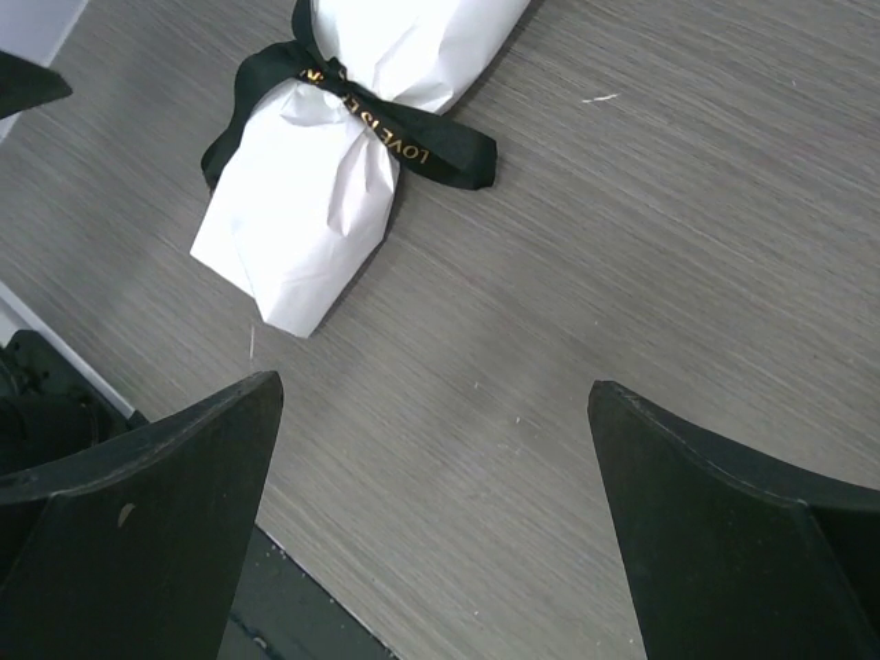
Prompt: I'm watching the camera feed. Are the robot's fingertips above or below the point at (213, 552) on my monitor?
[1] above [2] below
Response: [1]

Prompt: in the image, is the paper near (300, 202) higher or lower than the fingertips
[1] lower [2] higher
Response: [2]

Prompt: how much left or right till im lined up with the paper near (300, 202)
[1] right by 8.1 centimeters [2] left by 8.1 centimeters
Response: [2]

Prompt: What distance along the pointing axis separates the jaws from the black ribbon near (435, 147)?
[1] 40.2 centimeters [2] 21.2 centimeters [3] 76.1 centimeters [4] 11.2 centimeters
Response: [2]

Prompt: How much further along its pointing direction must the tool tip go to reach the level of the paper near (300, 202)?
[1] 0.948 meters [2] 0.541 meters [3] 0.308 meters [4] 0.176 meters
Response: [4]

